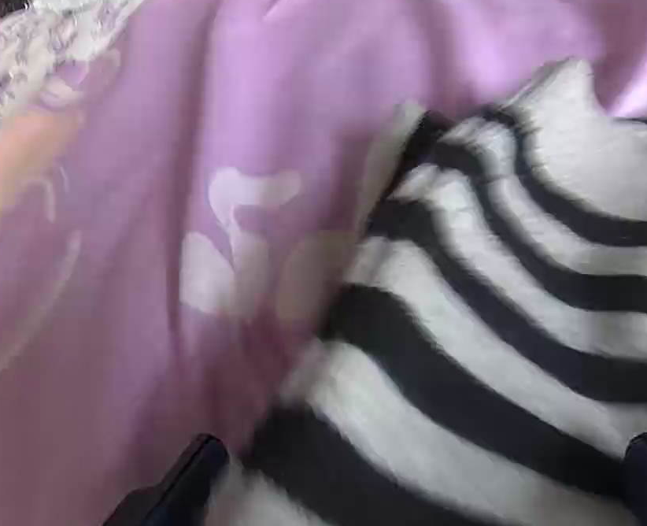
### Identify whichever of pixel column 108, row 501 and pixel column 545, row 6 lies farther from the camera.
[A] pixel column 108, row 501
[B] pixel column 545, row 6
[B]

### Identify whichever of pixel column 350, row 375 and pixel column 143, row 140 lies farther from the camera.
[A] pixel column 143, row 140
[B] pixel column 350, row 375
[A]

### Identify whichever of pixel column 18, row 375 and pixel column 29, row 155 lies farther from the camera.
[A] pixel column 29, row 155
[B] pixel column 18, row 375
[A]

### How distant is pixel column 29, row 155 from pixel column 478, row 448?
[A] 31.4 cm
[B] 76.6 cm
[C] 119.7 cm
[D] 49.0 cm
[A]

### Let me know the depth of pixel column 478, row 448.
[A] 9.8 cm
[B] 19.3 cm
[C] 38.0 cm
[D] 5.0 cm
[A]

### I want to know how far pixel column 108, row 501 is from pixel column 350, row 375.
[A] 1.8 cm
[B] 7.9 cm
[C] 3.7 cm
[B]

